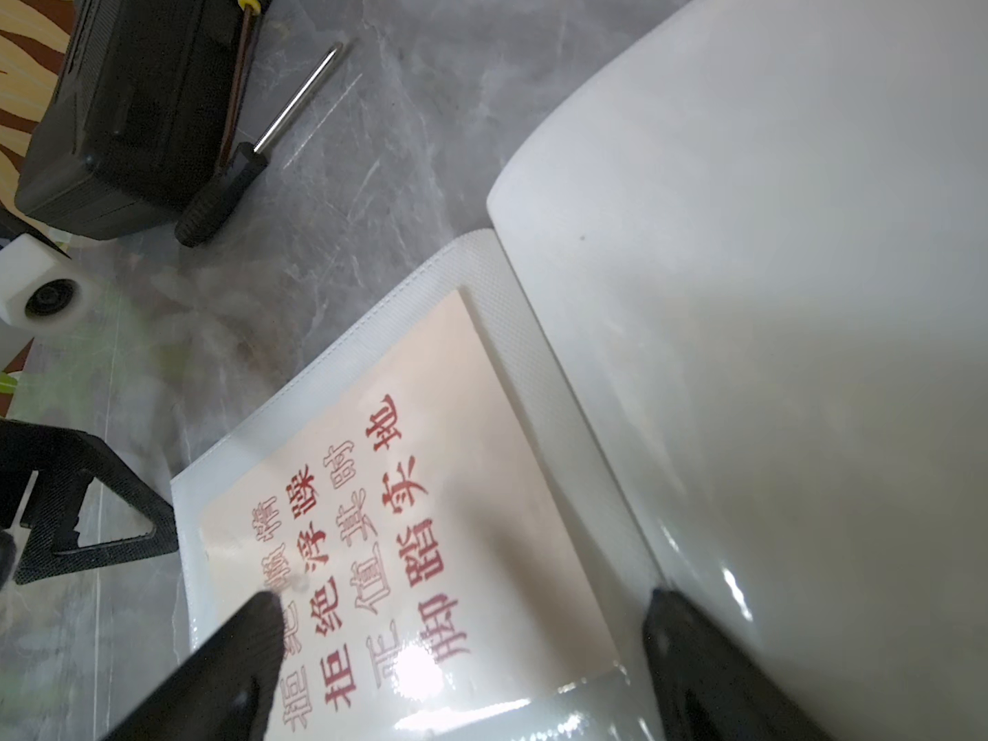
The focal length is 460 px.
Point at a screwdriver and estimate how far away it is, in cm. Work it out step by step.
Pixel: (223, 191)
Edges: (183, 244), (334, 44)
Apparent span = sqrt((334 - 183)^2 + (244 - 44)^2) = 251 px
Real span ≈ 11.4 cm
Depth = focal length * real span / apparent span = 460 * 11.4 / 251 = 20.9 cm
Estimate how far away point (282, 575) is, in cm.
13.7
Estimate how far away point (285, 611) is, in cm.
13.2
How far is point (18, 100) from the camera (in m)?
0.451
